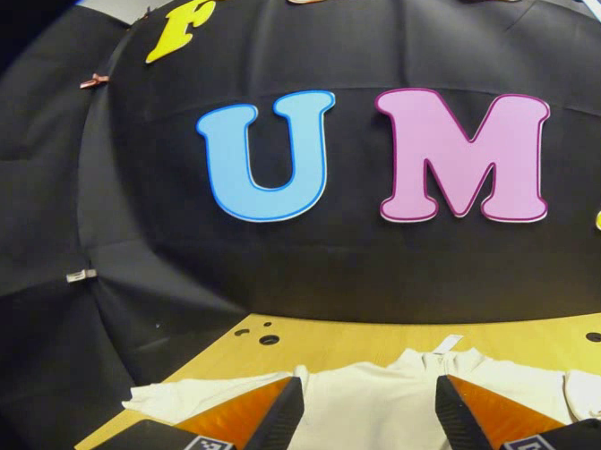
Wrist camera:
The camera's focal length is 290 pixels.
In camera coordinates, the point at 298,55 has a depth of 21.7 inches.
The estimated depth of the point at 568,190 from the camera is 16.3 inches.
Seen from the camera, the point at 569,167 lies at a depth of 15.9 inches.
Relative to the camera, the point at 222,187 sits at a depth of 26.7 inches.
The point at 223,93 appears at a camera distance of 24.4 inches.
